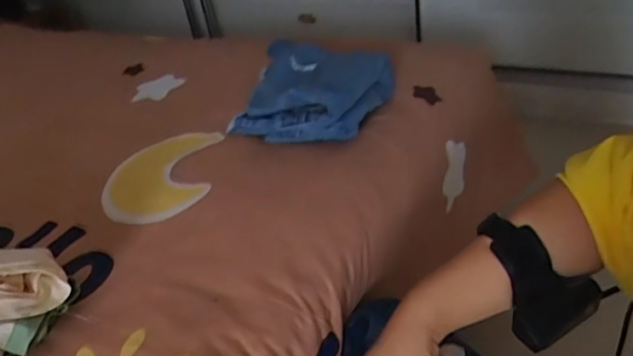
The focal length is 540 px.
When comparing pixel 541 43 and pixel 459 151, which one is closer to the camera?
pixel 459 151

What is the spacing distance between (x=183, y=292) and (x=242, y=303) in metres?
0.066

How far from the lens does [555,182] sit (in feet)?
1.523

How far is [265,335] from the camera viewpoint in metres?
0.518

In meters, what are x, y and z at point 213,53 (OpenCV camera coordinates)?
(-0.203, -0.246, 1.071)

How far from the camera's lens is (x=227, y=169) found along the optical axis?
0.722 meters

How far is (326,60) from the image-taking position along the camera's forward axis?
2.650 feet

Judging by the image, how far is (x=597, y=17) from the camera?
1406mm

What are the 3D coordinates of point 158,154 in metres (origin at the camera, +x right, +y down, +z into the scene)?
(-0.228, -0.034, 0.783)

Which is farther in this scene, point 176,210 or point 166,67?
point 166,67

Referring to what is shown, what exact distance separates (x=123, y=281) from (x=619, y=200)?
1.550 ft

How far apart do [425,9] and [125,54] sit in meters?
1.912

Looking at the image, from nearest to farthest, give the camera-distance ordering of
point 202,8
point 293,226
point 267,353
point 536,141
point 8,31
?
point 267,353 → point 293,226 → point 8,31 → point 536,141 → point 202,8

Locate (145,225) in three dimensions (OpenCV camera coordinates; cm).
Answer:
(-20.4, 5.6, 64.7)

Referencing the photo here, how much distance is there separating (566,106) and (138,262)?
1.233 meters

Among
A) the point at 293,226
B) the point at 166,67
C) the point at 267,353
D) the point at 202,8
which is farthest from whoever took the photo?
the point at 202,8

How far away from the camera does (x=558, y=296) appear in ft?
1.418

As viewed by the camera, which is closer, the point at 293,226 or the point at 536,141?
the point at 293,226

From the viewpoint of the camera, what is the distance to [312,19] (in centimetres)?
210.4

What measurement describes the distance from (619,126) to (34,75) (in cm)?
149.2

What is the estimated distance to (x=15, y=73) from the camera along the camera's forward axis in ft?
4.345

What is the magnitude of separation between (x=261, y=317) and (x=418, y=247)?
0.331 metres

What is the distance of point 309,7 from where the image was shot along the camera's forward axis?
205.6 centimetres
